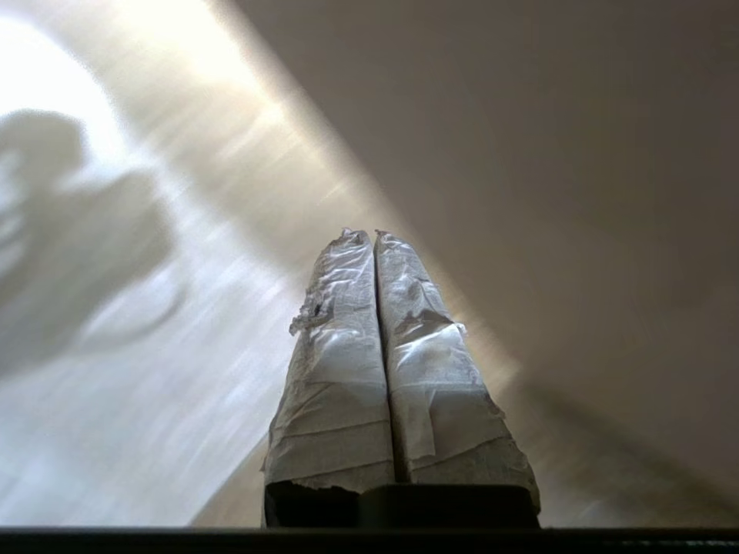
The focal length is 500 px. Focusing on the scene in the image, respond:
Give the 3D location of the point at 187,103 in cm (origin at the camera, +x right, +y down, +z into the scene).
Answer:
(-14.9, -14.1, 39.4)

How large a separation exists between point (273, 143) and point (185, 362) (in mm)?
224

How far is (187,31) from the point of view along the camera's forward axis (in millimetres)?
374

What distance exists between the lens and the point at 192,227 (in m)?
0.43

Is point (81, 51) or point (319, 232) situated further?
point (319, 232)

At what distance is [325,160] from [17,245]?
271 mm

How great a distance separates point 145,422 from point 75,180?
0.778 feet

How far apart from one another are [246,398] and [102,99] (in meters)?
0.31

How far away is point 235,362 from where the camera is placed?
0.50 metres

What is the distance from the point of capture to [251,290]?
1.583 ft

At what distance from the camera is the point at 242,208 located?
452mm

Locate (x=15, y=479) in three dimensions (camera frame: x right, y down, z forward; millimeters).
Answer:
(-315, 181, 415)

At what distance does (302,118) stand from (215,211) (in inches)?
4.55

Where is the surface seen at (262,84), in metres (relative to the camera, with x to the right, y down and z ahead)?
(-0.092, -0.165, 0.420)

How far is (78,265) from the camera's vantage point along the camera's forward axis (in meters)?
0.39

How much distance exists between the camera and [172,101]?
38.8 cm

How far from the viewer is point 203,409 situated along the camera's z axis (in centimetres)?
49.4

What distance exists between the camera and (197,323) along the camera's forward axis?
0.46 m
